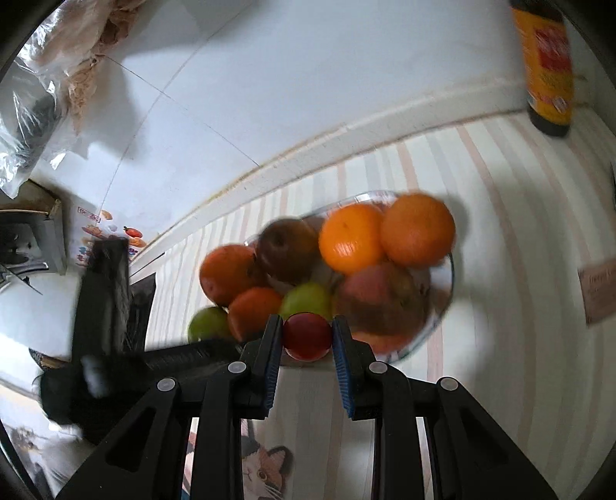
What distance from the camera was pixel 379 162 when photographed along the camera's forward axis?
0.257 meters

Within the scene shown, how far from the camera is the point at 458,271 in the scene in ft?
0.548

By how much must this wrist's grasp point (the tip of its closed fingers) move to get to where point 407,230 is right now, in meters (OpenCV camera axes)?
(0.061, -0.056, 0.008)

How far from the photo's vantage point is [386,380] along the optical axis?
0.068m

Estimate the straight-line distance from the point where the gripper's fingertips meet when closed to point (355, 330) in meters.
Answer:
0.031

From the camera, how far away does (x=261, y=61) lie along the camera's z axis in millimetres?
177

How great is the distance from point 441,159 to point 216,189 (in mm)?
344

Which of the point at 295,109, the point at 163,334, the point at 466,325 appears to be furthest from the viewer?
the point at 163,334

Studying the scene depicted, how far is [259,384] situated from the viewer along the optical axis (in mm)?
70

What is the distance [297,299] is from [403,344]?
87 mm

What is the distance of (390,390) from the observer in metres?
0.063

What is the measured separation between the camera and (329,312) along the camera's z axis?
0.175 metres

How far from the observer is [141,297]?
59.9 cm

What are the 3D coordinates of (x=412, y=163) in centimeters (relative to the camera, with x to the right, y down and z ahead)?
(11.7, -10.8, 22.8)

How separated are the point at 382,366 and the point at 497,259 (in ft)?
0.500

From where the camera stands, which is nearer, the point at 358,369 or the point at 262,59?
the point at 358,369

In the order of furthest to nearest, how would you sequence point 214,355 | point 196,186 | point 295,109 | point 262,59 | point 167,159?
point 196,186
point 167,159
point 295,109
point 262,59
point 214,355

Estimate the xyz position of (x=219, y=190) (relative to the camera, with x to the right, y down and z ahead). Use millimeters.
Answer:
(-151, -123, 381)

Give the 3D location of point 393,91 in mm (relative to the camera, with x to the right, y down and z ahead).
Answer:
(96, -189, 202)

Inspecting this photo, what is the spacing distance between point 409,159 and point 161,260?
0.631m

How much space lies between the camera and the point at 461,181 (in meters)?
0.188

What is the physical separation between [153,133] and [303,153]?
0.722 feet

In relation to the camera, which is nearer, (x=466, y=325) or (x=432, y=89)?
(x=466, y=325)

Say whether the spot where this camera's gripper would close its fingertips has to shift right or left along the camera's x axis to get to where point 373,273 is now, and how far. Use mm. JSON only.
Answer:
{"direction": "right", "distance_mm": 41}

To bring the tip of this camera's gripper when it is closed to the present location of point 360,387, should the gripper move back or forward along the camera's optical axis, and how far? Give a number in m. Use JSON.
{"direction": "back", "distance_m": 0.060}

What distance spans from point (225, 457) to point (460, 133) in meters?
0.319

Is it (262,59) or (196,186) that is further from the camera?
(196,186)
